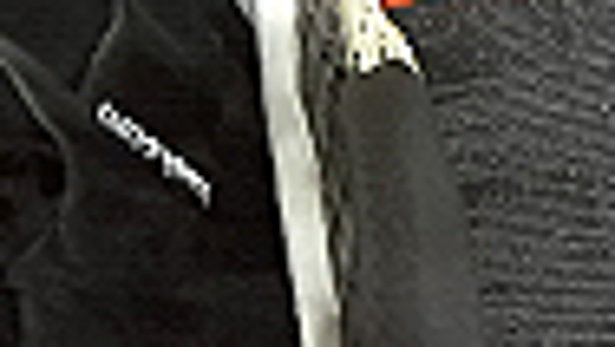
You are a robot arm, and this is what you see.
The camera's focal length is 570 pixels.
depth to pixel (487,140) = 11.0 inches
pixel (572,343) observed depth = 10.1 inches
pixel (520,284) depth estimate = 10.5 inches
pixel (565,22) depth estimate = 10.8 inches
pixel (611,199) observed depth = 10.2 inches
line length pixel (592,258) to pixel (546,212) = 1.0 inches
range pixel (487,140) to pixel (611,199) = 2.3 inches
